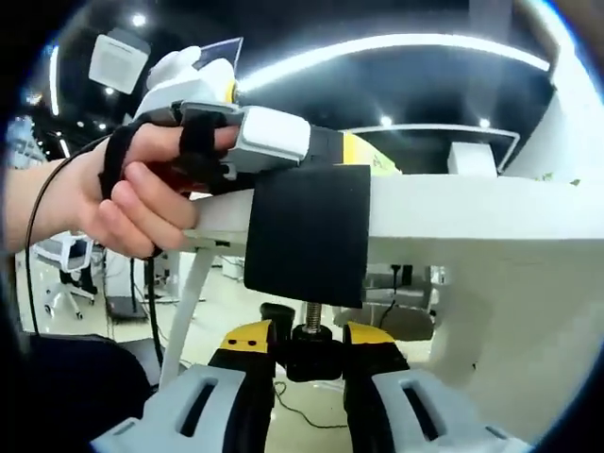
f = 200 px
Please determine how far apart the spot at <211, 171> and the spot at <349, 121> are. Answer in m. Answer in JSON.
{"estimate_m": 3.353}
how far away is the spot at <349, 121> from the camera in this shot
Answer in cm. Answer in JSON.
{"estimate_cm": 289.6}
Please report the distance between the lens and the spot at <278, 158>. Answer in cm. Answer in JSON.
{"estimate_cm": 8.2}
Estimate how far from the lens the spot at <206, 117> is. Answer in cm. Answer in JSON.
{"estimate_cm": 7.6}
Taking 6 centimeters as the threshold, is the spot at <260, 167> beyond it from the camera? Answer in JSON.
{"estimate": true}
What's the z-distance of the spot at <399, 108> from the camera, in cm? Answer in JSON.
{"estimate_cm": 239.7}
